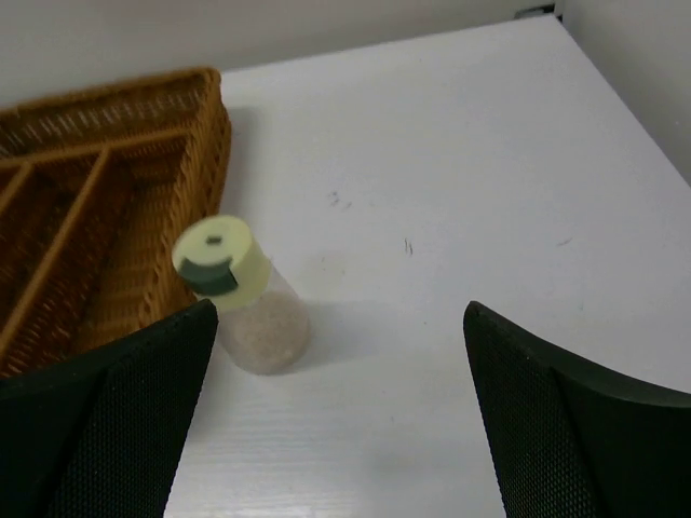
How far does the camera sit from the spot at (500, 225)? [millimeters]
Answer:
about 336mm
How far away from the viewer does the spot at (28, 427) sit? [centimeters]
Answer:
about 6.5cm
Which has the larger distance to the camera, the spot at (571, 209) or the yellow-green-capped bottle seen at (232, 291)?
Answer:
the spot at (571, 209)
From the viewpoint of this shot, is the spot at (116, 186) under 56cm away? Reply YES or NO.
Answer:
YES
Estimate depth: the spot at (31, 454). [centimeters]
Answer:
about 6.6cm
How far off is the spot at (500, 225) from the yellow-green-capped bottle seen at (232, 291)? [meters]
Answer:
about 0.215m
